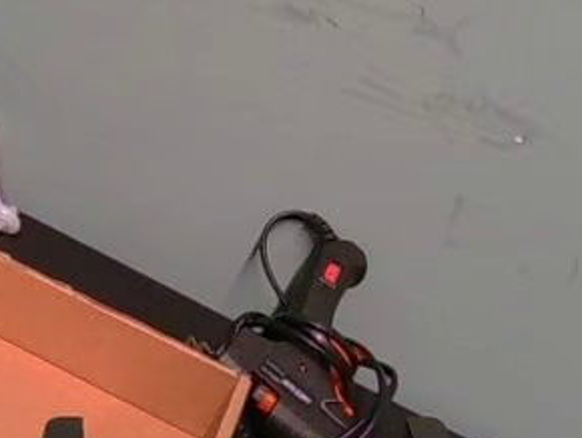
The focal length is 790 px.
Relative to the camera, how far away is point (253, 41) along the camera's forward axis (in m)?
0.381

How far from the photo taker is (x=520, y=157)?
1.230ft

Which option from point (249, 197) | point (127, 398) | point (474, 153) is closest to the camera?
point (127, 398)

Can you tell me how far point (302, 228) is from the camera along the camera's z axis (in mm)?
411

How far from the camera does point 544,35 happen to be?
0.353 metres

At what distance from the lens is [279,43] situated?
0.379 metres

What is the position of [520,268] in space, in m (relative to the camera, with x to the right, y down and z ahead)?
(0.110, 0.024, 0.394)

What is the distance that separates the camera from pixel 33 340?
339mm

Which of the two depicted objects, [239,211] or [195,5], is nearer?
[195,5]

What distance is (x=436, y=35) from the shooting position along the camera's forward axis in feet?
1.190

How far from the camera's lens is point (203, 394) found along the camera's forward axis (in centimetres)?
33.4

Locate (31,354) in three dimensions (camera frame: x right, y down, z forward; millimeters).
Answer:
(-115, 60, 342)

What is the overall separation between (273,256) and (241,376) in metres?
0.103

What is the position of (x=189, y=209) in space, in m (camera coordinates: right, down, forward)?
(-0.055, -0.005, 0.421)

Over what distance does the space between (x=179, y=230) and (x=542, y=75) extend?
0.197 metres

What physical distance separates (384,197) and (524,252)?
0.071 meters

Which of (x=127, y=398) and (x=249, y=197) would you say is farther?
(x=249, y=197)

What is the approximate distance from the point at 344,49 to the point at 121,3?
114 millimetres

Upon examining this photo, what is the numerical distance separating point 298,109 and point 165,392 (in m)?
0.149

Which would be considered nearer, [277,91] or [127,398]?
[127,398]

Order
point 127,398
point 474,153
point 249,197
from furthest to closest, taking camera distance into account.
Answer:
point 249,197 > point 474,153 > point 127,398

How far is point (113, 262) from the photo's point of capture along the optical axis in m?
0.431

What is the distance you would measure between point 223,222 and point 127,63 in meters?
0.097
